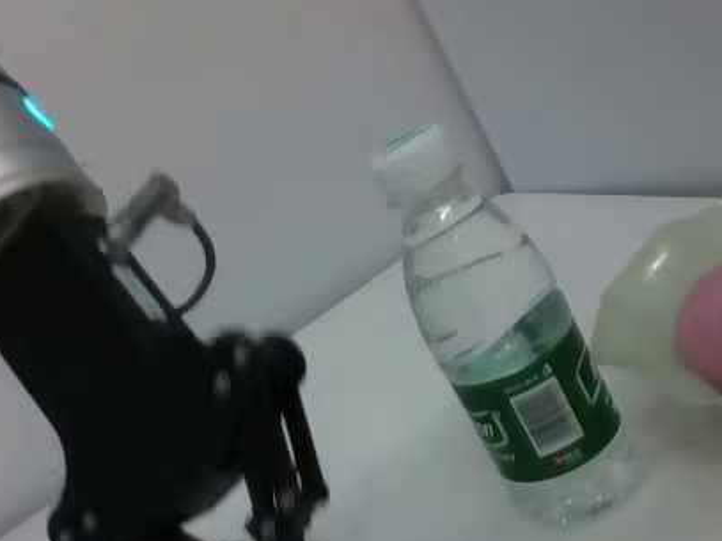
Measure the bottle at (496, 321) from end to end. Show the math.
Real size ≈ 17.7 cm
Edge pixels: (403, 135), (593, 514)
Apparent size = sqrt((593 - 403)^2 + (514 - 135)^2) = 424 px
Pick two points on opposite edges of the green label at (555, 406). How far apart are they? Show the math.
Real size ≈ 5.5 cm
Edge pixels: (484, 443), (602, 383)
Apparent size = sqrt((602 - 484)^2 + (443 - 383)^2) = 132 px
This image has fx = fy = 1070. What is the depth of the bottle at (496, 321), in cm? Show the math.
Depth = focal length * real size / apparent size = 1070 * 17.7 / 424 = 44.7 cm
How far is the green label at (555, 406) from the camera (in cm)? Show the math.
Depth = focal length * real size / apparent size = 1070 * 5.5 / 132 = 44.6 cm
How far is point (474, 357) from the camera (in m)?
0.429
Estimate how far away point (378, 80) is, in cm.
85.8
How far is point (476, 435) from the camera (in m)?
0.581
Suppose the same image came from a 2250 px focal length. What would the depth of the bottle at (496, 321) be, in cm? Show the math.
Depth = focal length * real size / apparent size = 2250 * 17.7 / 424 = 93.9 cm
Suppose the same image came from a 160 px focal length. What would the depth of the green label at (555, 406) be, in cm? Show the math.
Depth = focal length * real size / apparent size = 160 * 5.5 / 132 = 6.7 cm
